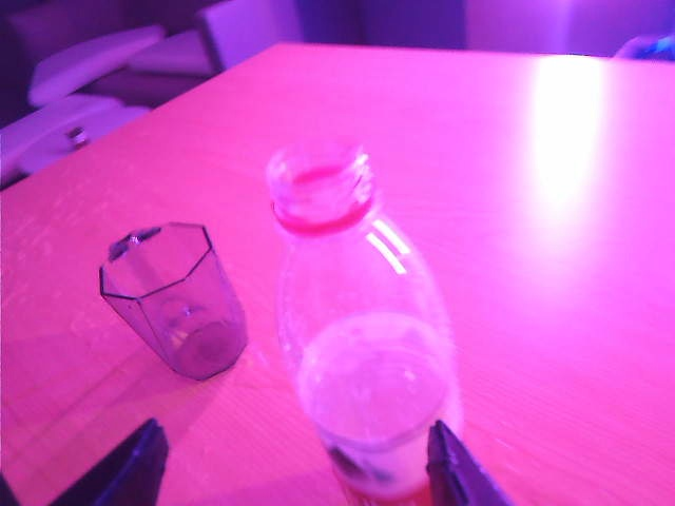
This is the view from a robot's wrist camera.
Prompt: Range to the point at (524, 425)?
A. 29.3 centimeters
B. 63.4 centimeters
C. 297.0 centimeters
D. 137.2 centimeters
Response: A

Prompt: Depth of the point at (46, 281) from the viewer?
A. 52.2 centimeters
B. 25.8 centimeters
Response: A

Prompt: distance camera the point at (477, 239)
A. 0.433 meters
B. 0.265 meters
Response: A

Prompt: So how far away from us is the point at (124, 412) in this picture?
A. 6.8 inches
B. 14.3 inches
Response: B

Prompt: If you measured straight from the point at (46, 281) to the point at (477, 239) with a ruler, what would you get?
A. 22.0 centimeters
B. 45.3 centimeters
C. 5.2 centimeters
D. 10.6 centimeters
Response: B

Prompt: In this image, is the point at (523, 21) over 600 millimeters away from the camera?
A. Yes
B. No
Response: A

